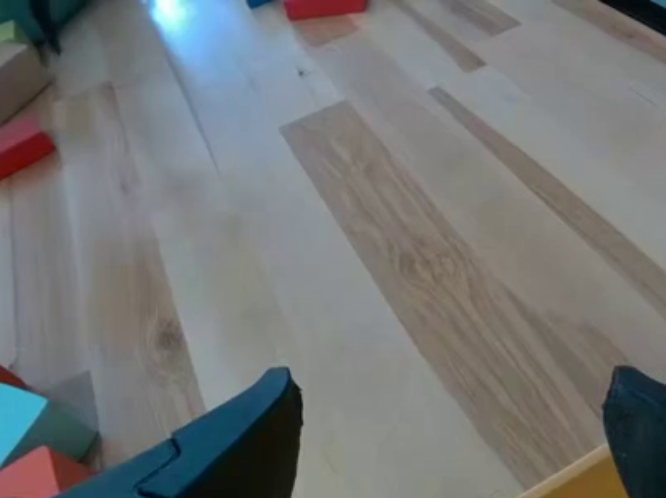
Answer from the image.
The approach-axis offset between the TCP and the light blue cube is 69 mm.
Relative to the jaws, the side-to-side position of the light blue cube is 150 mm left.
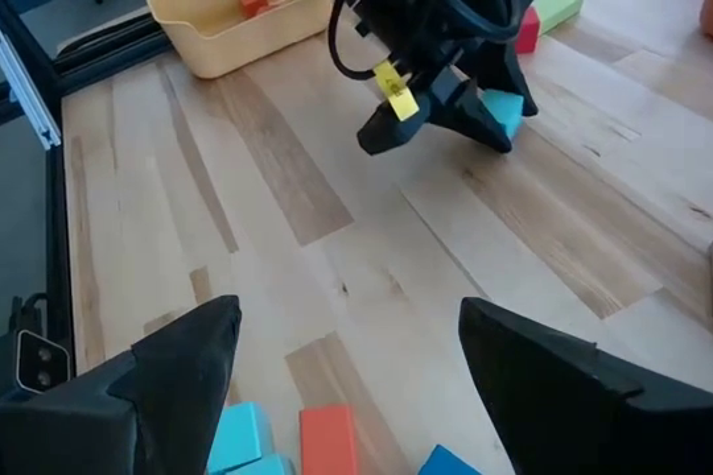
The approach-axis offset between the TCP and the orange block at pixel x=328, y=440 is 78 mm.
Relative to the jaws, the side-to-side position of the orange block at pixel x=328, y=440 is 1 mm left.
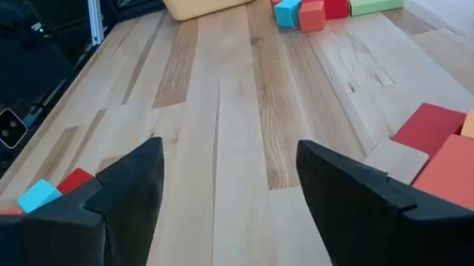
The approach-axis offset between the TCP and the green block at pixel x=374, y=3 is 327 mm.
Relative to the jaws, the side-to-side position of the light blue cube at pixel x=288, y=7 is 110 mm right.
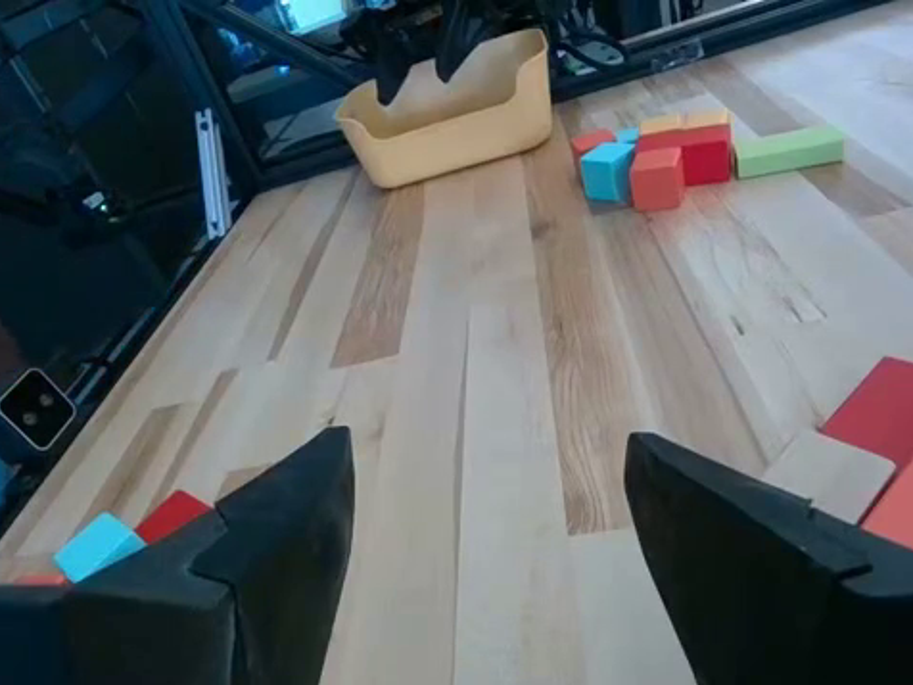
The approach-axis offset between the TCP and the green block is 325 mm.
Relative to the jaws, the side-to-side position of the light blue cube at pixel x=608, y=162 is 110 mm right.
